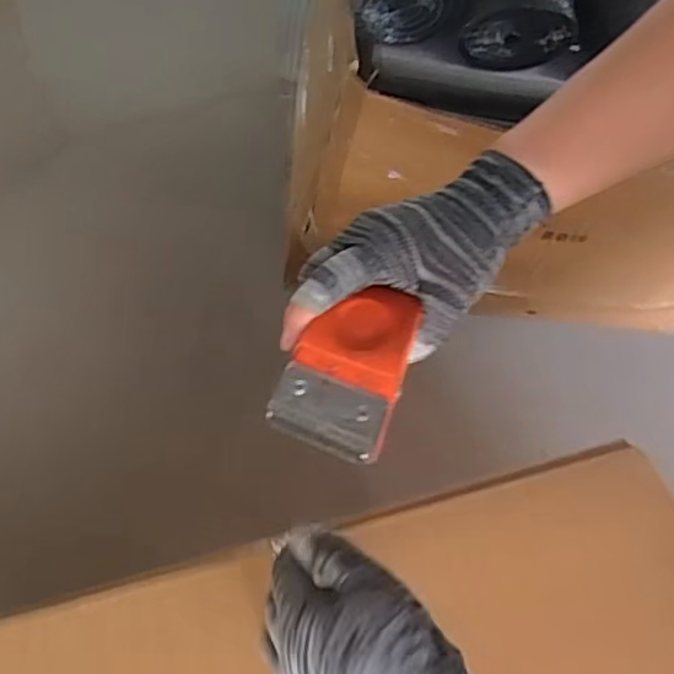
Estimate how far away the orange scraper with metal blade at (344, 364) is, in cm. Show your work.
Endpoints: (390, 288), (321, 448)
True size ≈ 9.5 cm
Size in pixels = √((390 - 321)² + (448 - 288)²) = 174 px
Focal length ≈ 710 px
Depth = focal length · true size / size in pixels = 710 · 9.5 / 174 = 38.8 cm
